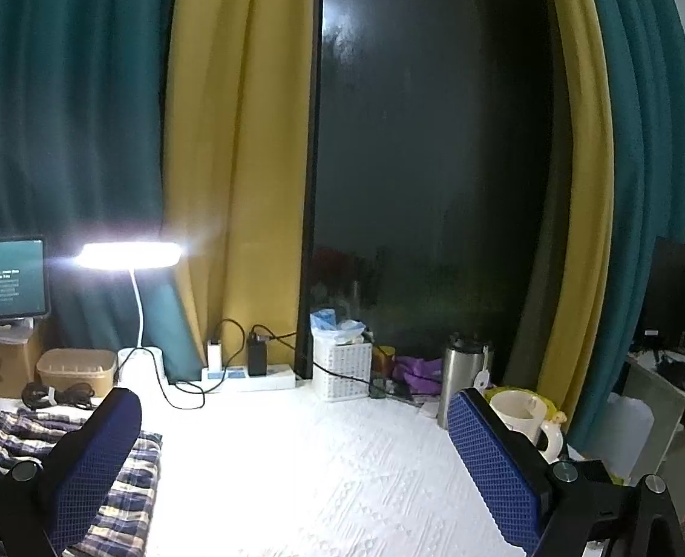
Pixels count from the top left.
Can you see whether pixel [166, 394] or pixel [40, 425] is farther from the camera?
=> Pixel [166, 394].
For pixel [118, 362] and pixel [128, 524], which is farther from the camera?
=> Pixel [118, 362].
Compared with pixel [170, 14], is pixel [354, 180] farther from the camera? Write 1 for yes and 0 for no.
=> 1
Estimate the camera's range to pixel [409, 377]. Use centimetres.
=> Around 71.6 cm.
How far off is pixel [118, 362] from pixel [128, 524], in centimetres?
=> Around 39.7 cm.
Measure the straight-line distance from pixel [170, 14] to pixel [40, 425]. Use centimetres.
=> Around 70.6 cm.
